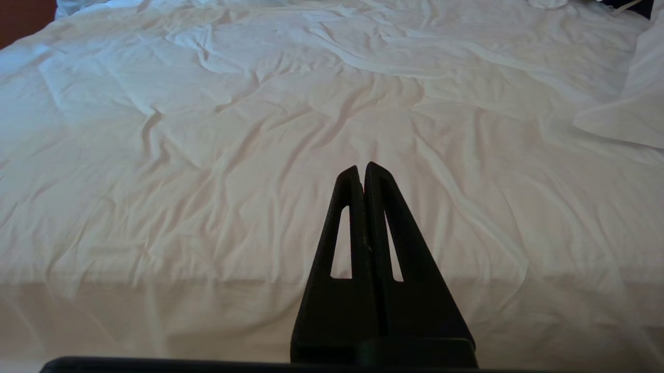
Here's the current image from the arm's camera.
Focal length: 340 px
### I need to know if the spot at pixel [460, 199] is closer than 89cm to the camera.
Yes

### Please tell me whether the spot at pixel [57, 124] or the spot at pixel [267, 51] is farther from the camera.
spot at pixel [267, 51]

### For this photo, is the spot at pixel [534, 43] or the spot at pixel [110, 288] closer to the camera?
spot at pixel [110, 288]

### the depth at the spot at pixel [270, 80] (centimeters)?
63.6

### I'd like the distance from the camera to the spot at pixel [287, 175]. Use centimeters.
42.8

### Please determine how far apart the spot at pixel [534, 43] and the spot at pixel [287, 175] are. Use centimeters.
65.6

